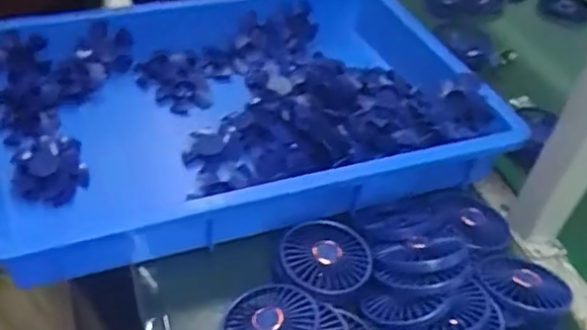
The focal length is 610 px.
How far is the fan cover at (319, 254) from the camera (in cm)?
59.4
